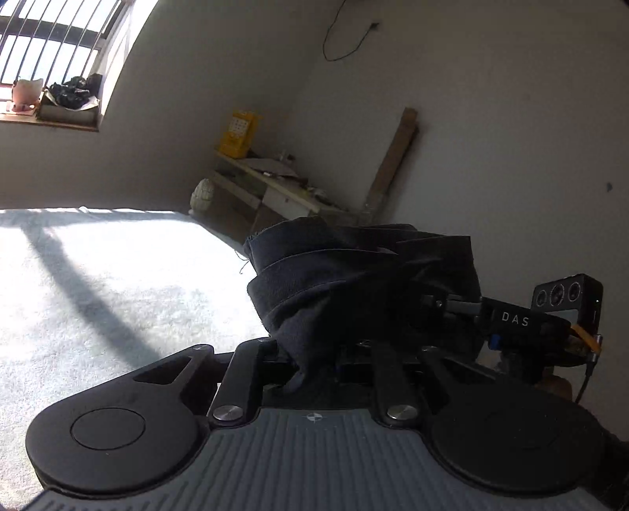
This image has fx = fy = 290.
**Question:** As seen in the photo, which lies farther from the camera: the spot at pixel (x=209, y=105) or the bed near (x=98, y=283)?
**Answer:** The spot at pixel (x=209, y=105)

**Question:** How far back from the lens is the spot at pixel (x=404, y=28) (m)? No need to be exact.
**Answer:** 1.45 m

**Question:** Report the depth value at the spot at pixel (x=93, y=373). Measure in m. No need to be exact.
**Answer:** 0.31 m

**Question:** Compute the depth of the spot at pixel (x=151, y=181) in camera coordinates. Measure in m. No need to be exact.
**Answer:** 1.39 m

**Question:** What's the depth of the spot at pixel (x=82, y=306) in this frame (m)? No need to be exact.
**Answer:** 0.40 m

**Question:** The spot at pixel (x=130, y=86) is it farther from camera than the spot at pixel (x=464, y=102)? (yes/no)
**Answer:** No

**Question:** The spot at pixel (x=82, y=306) and the bed near (x=98, y=283): distance (m)? No need to be exact.
**Answer:** 0.08 m

**Question:** Next, the distance between the spot at pixel (x=130, y=86) and the spot at pixel (x=151, y=181). Measure in m. No need to be exact.
**Answer:** 0.55 m

